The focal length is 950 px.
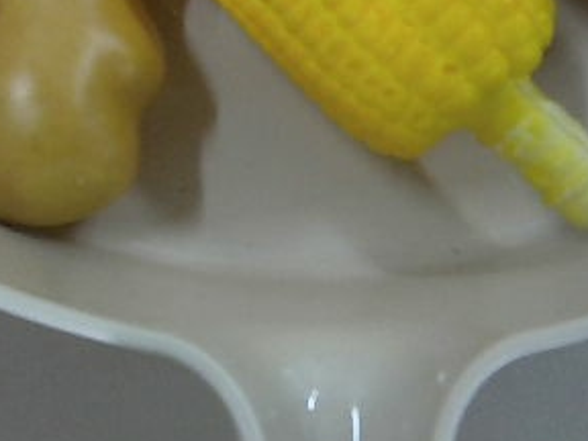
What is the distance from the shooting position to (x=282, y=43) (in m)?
0.180

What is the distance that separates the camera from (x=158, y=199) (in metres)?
0.198

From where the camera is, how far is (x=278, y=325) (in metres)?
0.161

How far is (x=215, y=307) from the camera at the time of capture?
168mm

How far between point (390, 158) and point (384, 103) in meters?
0.030

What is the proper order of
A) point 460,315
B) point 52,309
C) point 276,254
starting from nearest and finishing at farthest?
point 52,309 → point 460,315 → point 276,254

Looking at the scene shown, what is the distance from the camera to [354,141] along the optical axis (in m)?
0.205

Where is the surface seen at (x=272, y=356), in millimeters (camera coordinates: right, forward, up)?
(-3, 153, -22)

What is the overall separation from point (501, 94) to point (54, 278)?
0.288ft

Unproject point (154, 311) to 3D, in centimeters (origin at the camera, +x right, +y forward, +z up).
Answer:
(-2.3, 15.7, -1.5)

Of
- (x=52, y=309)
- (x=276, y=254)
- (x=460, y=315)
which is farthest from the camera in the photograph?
(x=276, y=254)

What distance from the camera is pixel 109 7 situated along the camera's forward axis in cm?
17.8

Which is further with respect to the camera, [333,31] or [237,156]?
[237,156]

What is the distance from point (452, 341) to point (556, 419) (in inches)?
11.16

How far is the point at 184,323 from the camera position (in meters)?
0.154

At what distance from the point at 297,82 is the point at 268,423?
0.234 ft

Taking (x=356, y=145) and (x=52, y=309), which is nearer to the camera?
(x=52, y=309)

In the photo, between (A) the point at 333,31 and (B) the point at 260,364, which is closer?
(B) the point at 260,364

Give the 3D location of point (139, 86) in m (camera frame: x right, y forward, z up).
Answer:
(-0.030, 0.183, 0.026)

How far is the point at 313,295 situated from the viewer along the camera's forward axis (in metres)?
0.181

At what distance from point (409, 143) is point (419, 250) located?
27mm

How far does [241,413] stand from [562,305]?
0.059 metres

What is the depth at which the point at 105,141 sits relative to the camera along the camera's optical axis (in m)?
0.179
